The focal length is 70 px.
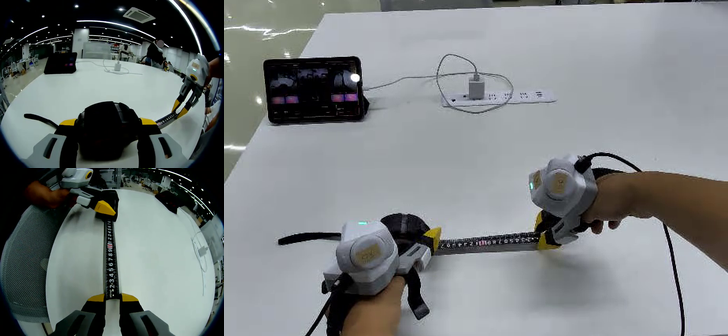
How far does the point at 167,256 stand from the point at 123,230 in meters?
0.131

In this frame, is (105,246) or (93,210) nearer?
(105,246)

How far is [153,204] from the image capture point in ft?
0.792

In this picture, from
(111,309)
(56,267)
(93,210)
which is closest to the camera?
(111,309)

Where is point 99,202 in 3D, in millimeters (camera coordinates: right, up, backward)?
(-30, 120, -131)

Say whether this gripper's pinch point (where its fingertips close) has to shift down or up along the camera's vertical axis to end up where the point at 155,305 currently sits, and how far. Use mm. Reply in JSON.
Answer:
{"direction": "down", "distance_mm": 39}

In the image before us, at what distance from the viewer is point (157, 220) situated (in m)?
0.198

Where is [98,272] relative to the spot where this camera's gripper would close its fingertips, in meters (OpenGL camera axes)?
(-0.032, 0.031, -0.013)

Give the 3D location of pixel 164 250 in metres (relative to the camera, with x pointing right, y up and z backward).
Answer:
(0.133, 0.017, -0.157)

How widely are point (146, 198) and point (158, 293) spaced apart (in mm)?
405

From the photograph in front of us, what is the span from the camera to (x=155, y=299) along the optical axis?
117mm

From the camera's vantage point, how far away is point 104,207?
0.140m

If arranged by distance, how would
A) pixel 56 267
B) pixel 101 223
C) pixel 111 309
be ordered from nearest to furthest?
pixel 111 309
pixel 56 267
pixel 101 223

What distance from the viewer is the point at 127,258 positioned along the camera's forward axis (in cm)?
14.9

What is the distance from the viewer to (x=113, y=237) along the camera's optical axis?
15.8cm

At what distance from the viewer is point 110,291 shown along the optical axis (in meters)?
0.106

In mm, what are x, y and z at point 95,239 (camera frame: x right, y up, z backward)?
(-40, 39, -165)

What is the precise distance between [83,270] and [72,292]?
0.055m

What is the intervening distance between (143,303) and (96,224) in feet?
0.718

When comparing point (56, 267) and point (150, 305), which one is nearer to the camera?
point (150, 305)

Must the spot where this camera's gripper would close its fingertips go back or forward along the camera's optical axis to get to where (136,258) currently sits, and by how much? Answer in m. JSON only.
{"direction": "forward", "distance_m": 0.023}

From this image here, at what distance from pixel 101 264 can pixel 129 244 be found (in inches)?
2.96

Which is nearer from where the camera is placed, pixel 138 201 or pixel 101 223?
pixel 101 223

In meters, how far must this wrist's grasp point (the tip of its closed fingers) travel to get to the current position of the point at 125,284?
0.021

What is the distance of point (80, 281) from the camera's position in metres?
0.131

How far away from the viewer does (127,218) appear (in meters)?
0.194

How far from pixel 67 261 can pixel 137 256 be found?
156mm
